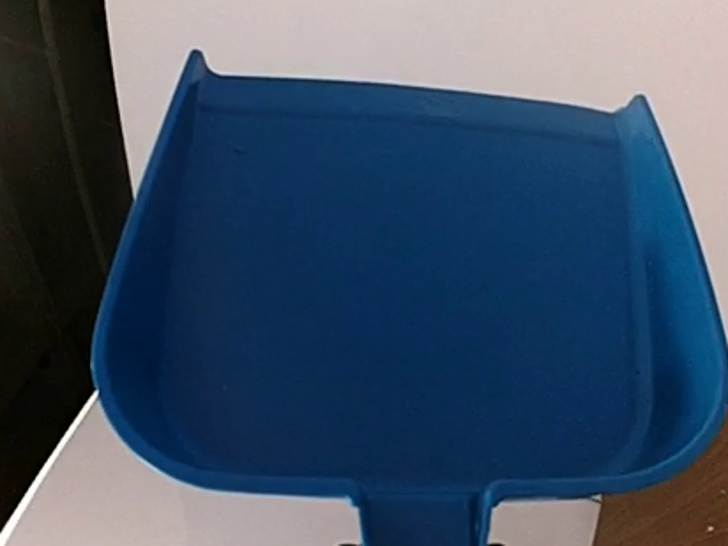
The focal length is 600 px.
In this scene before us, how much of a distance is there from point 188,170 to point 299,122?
3.0 centimetres

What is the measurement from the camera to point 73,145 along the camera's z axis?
7.005 ft

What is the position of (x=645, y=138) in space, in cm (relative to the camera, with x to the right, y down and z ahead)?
(7.1, -3.4, 13.7)

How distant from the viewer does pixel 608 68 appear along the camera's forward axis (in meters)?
0.491

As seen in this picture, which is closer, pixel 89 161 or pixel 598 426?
pixel 598 426

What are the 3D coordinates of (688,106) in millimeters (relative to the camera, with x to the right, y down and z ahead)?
(295, -152, 478)

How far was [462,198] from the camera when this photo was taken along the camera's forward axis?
13.8 centimetres

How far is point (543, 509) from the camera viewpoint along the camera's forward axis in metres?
1.014

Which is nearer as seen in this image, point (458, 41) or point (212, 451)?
point (212, 451)

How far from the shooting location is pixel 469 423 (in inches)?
4.57

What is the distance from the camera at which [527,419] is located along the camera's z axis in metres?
0.116

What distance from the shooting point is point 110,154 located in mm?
2271

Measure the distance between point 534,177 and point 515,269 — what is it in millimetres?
26

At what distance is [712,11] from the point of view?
407mm

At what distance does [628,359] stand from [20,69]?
2.262m

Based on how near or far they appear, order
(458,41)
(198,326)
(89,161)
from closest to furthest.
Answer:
(198,326)
(458,41)
(89,161)

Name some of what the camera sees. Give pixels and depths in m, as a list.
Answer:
- dustpan (410,303): 0.128 m

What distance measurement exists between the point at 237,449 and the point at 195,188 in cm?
6.1
